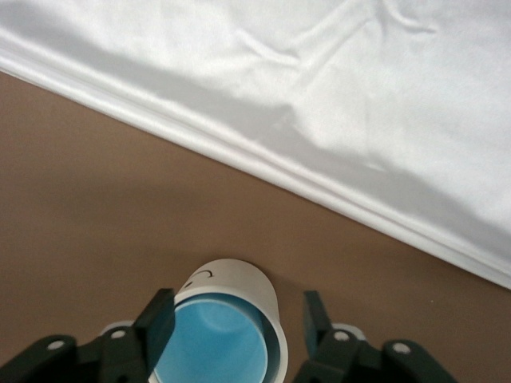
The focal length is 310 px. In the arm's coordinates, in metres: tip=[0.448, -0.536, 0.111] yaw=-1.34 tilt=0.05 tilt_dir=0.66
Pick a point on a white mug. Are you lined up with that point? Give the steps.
White mug: pixel (239, 286)
Spot straight below the gripper: (243, 287)
Error right in the picture ≈ -0.003 m
Error up in the picture ≈ 0.000 m
Picture right, in the arm's axes = (cos(yaw), sin(yaw)) = (cos(-1.34), sin(-1.34)) = (0.229, -0.973)
Picture up, in the arm's axes = (-sin(yaw), cos(yaw)) = (0.973, 0.229)
Move = error right × picture right + error up × picture up = -0.003 × (0.229, -0.973) + 0.000 × (0.973, 0.229) = (-0.001, 0.003) m
Goal = tip + move = (0.448, -0.536) + (-0.001, 0.003) = (0.447, -0.533) m
Distance to move = √((-0.001)² + 0.003²) = 0.003 m
Lined up (within 0.02 m)? 0.003 < 0.02, so yes
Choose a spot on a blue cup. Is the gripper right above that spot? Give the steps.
Blue cup: pixel (214, 345)
Spot straight below the gripper: (243, 287)
Error right in the picture ≈ -0.021 m
Error up in the picture ≈ -0.043 m
Picture right, in the arm's axes = (cos(yaw), sin(yaw)) = (cos(-1.34), sin(-1.34)) = (0.229, -0.973)
Picture up, in the arm's axes = (-sin(yaw), cos(yaw)) = (0.973, 0.229)
Move = error right × picture right + error up × picture up = -0.021 × (0.229, -0.973) + (-0.043) × (0.973, 0.229) = (-0.047, 0.011) m
Goal = tip + move = (0.448, -0.536) + (-0.047, 0.011) = (0.401, -0.525) m
Distance to move = √((-0.047)² + 0.011²) = 0.048 m
Lined up (within 0.02 m)? 0.048 ≥ 0.02, so no
